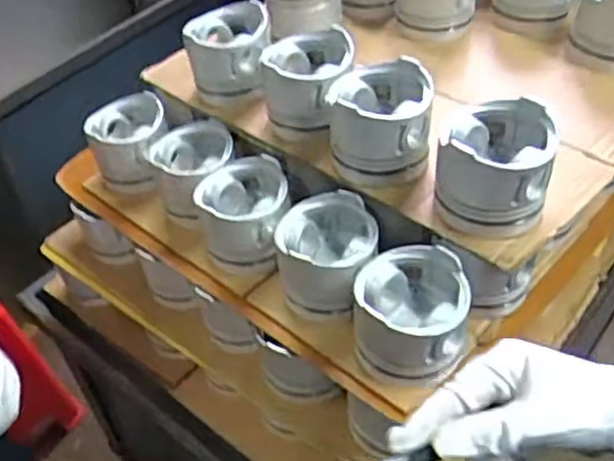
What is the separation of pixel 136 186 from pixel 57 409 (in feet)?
3.31

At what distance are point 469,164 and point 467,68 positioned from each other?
0.31 m

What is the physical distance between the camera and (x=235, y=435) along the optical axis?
841mm

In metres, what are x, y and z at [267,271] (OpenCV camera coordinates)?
(-0.044, 0.045, 0.741)

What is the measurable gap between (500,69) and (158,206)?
1.516ft

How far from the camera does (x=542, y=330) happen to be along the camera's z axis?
0.77 meters

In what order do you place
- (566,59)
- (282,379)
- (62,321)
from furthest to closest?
1. (62,321)
2. (566,59)
3. (282,379)

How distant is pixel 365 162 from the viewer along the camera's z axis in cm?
66.2

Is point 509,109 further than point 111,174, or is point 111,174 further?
point 111,174

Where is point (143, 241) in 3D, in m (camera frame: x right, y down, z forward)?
(-0.200, 0.013, 0.809)

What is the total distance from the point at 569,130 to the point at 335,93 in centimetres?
33.8

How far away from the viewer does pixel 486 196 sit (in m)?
0.59

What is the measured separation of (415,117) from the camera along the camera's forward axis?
64.0cm

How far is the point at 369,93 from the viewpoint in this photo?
69.9cm

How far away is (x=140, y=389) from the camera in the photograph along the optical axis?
0.90 metres

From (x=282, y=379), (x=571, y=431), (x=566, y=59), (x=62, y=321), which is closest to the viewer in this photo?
(x=571, y=431)

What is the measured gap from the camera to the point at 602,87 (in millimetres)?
827

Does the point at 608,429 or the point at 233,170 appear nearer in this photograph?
the point at 608,429

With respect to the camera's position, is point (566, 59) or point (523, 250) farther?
point (566, 59)

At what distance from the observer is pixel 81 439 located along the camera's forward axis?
5.243 ft

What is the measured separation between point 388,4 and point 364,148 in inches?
14.56

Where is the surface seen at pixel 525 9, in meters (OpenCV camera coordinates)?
(0.279, -0.283, 0.859)
